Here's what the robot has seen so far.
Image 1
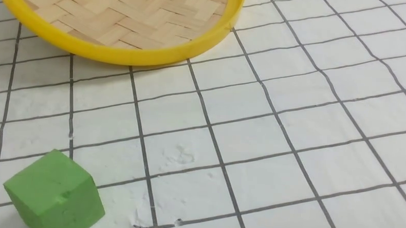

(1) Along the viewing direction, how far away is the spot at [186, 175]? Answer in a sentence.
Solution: The camera sees the spot at [186, 175] at a depth of 289 mm.
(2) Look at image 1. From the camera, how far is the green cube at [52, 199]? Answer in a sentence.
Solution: The green cube at [52, 199] lies at roughly 235 mm from the camera.
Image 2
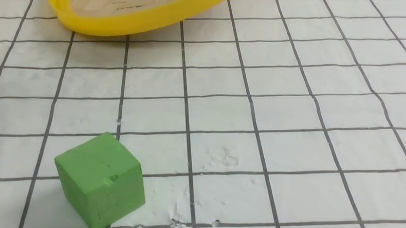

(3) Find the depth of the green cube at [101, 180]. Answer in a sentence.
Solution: The green cube at [101, 180] sits 239 mm from the camera.
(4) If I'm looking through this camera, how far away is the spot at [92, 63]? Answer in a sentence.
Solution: The scene depth at the spot at [92, 63] is 381 mm.
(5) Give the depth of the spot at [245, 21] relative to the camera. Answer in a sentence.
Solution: The camera is separated from the spot at [245, 21] by 440 mm.
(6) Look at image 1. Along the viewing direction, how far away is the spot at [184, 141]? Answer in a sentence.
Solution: Looking through the camera, the spot at [184, 141] is about 313 mm away.
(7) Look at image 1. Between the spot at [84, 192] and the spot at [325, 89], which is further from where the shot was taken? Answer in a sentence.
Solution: Between the spot at [325, 89] and the spot at [84, 192], the object deeper in the scene is the spot at [325, 89].
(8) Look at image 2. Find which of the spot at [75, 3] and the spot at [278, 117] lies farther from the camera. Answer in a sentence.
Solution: Ranking the spot at [75, 3] and the spot at [278, 117] by depth, the farther comes out as the spot at [75, 3].
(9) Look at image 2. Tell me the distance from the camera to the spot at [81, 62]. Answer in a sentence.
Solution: The distance between the camera and the spot at [81, 62] comes out to 381 mm.
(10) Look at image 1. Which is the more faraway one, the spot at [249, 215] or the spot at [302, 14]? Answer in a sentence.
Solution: Comparing the spot at [302, 14] and the spot at [249, 215], the more distant object is the spot at [302, 14].
